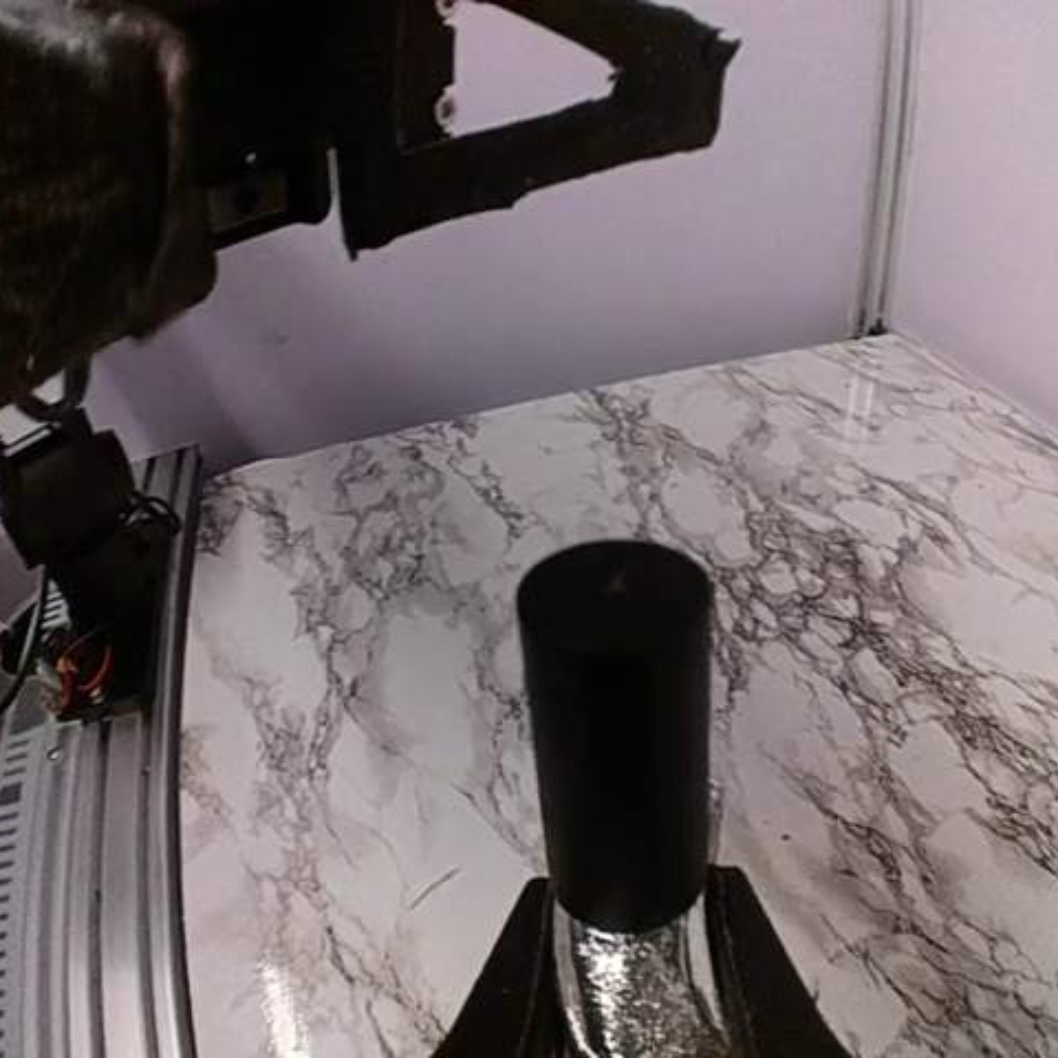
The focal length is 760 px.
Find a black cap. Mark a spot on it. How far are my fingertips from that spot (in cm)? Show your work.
Where the fingertips would meet: pixel (632, 908), depth ≈ 9.4 cm
Black cap: pixel (616, 611), depth ≈ 5.5 cm
Forward = object depth - fingertip depth = 5.5 - 9.4 = -3.9 cm
Right of the fingertips ≈ -0.2 cm
Down from the fingertips ≈ -4.5 cm
Straight-line distance = sqrt(forward^2 + right^2 + down^2) = sqrt((-3.9)^2 + (-0.2)^2 + (-4.5)^2) = 6.0 cm
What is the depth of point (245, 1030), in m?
0.238
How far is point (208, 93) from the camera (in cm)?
10.3
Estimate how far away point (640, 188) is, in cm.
65.8
